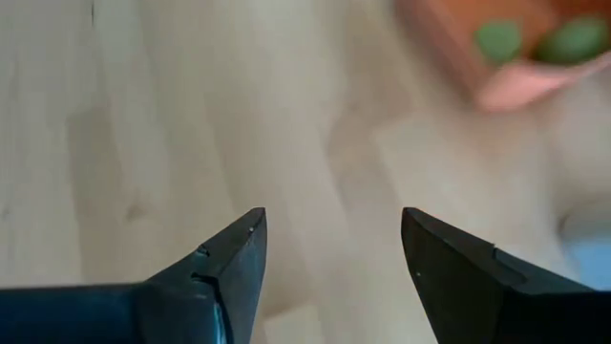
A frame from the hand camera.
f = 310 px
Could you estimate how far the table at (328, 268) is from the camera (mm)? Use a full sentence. The depth of the table at (328, 268) is 251mm.
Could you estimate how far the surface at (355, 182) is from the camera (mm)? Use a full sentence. The depth of the surface at (355, 182) is 269mm.
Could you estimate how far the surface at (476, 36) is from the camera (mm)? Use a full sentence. The depth of the surface at (476, 36) is 260mm.
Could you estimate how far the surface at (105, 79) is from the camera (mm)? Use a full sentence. The depth of the surface at (105, 79) is 322mm.
